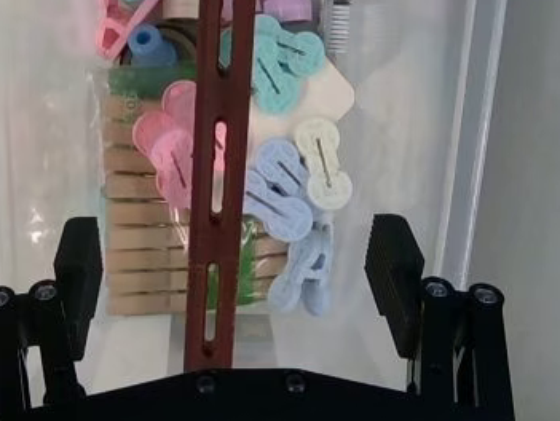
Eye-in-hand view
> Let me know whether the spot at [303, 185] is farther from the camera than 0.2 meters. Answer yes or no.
yes
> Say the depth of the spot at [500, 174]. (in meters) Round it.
around 1.13 meters
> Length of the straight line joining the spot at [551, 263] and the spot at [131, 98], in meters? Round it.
around 1.01 meters
